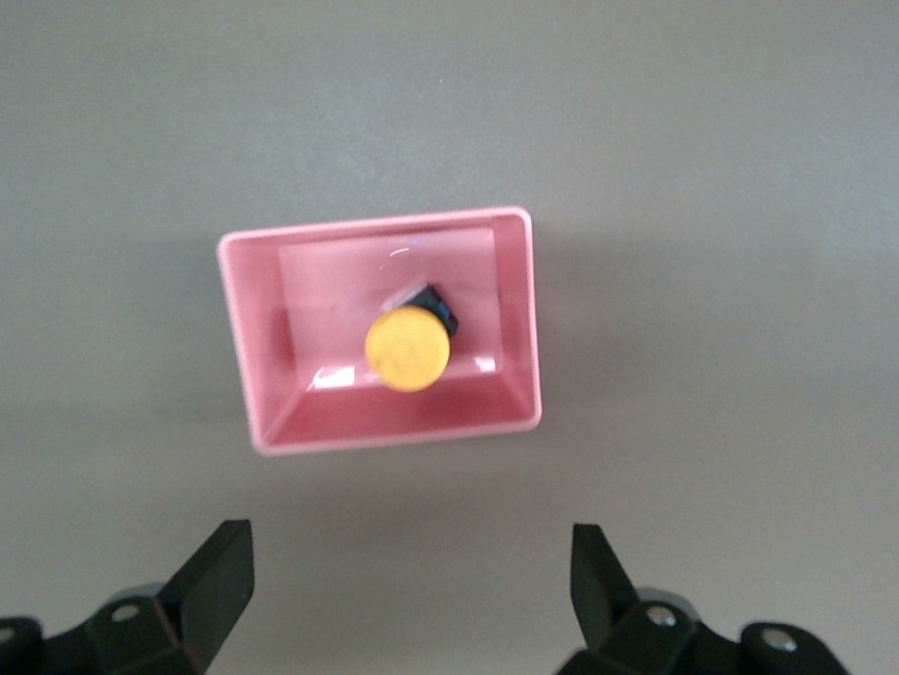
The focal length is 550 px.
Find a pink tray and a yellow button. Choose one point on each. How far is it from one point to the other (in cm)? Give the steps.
Pink tray: pixel (323, 401), depth ~ 32.3 cm
Yellow button: pixel (406, 350), depth ~ 25.0 cm
Gap across the image ~ 6.4 cm
Depth gap = 32.3 - 25.0 = 7.3 cm
Total distance = sqrt(gap across the image**2 + depth gap**2) = sqrt(6.4**2 + 7.3**2) = 9.7 cm
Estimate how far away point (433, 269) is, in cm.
32.2
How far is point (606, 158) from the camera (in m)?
0.316
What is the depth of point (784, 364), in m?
0.350
